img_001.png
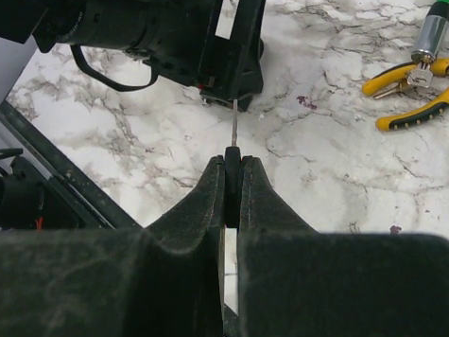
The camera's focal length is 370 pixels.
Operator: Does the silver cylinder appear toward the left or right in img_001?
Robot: right
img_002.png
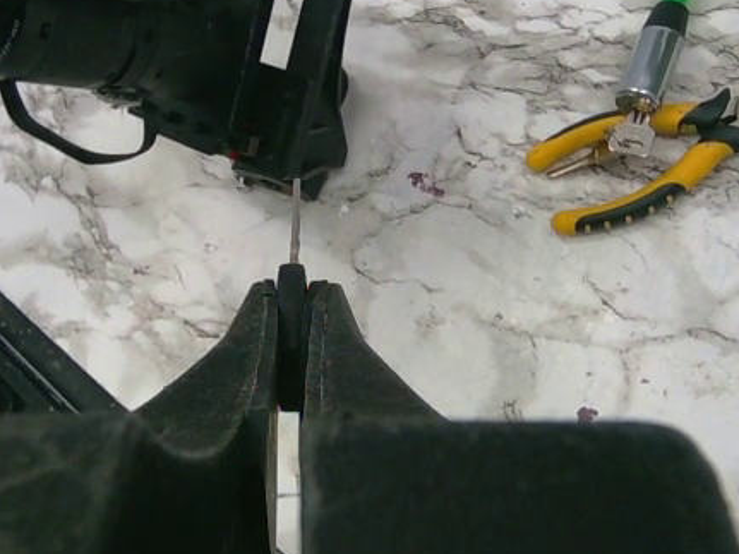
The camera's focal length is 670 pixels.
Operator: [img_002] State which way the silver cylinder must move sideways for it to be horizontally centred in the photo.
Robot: left
